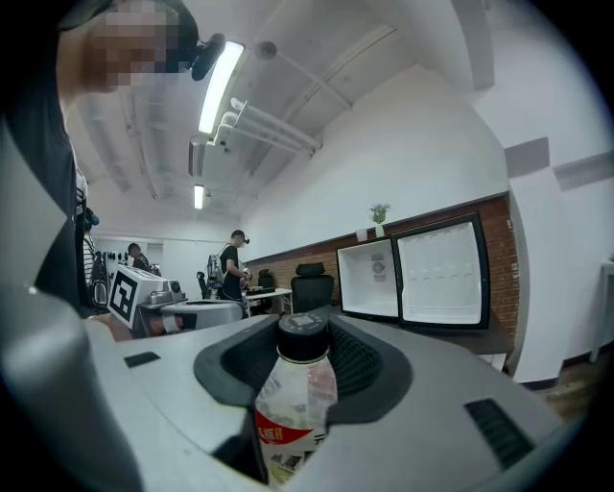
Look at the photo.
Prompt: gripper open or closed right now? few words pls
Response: closed around a bottle

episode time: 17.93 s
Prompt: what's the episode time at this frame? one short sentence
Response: The episode time is 17.93 s.

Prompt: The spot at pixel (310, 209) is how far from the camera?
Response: 6.9 ft

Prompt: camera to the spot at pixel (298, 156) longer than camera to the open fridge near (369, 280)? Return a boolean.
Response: true

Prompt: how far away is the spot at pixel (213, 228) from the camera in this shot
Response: 13.9 ft

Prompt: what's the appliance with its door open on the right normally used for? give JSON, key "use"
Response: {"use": "keeping food and drinks cold"}

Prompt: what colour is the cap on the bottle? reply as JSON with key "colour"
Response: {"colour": "black"}

